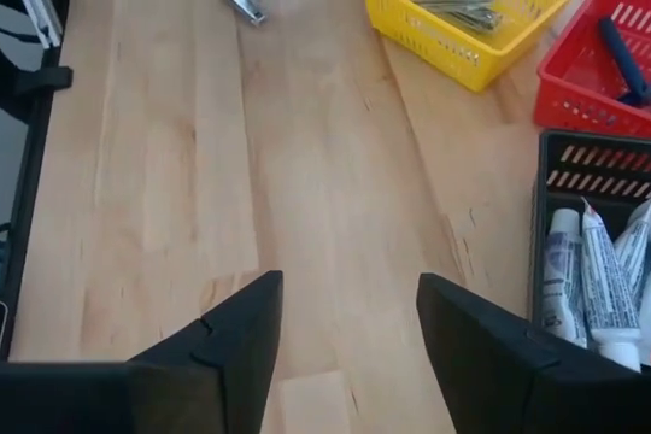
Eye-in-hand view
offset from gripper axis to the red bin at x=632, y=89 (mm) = right 220, then up 45
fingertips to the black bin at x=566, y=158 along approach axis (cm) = 15.2
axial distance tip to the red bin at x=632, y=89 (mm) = 208
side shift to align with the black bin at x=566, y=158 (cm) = right 14.6
